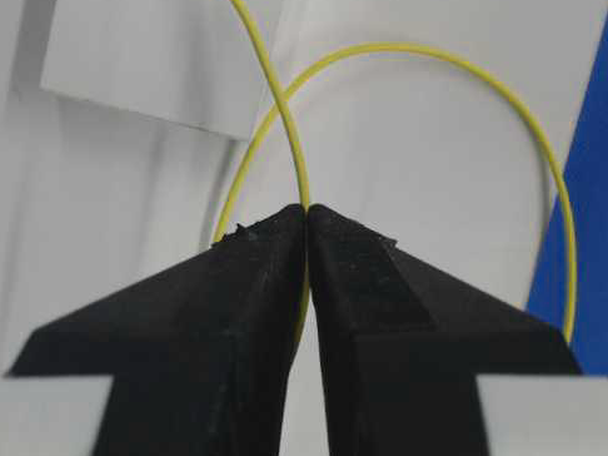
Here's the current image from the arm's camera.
Between the point at 526,323 and the point at 203,112, the one more in the foreground is the point at 526,323.
As the crow flies, the point at 344,109 to the point at 94,186 is 7.5 centimetres.
The camera sees the point at 344,109 at a depth of 23.0 centimetres.
From the viewpoint of this photo, the point at 339,97 is 22.9 centimetres away.
